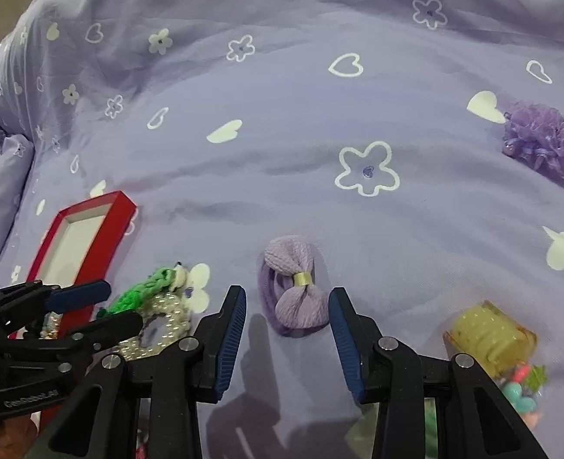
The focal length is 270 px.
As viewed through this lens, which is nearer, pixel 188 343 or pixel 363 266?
pixel 188 343

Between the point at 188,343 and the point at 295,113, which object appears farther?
the point at 295,113

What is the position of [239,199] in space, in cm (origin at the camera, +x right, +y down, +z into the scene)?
(-3.1, -2.2, 19.2)

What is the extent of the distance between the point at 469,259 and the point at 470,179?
55 millimetres

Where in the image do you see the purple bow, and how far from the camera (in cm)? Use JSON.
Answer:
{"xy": [295, 295], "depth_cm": 12.6}

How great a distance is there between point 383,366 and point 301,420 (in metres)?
0.065

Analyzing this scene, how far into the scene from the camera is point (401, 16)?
216 millimetres

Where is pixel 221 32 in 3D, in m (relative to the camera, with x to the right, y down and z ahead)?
(-0.085, -0.272, 0.291)

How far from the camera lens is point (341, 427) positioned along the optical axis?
9.8cm

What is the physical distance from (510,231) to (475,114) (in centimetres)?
12.2

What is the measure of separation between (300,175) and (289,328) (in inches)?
4.08

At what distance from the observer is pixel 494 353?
2.67 inches

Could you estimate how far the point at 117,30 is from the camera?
0.282 m

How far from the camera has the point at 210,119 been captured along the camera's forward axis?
0.857ft

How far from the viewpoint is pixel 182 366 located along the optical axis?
0.211 ft

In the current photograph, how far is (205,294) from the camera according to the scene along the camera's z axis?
16.2 centimetres

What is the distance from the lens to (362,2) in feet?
0.735

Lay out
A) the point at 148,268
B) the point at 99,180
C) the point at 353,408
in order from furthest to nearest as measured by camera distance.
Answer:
the point at 99,180 → the point at 148,268 → the point at 353,408
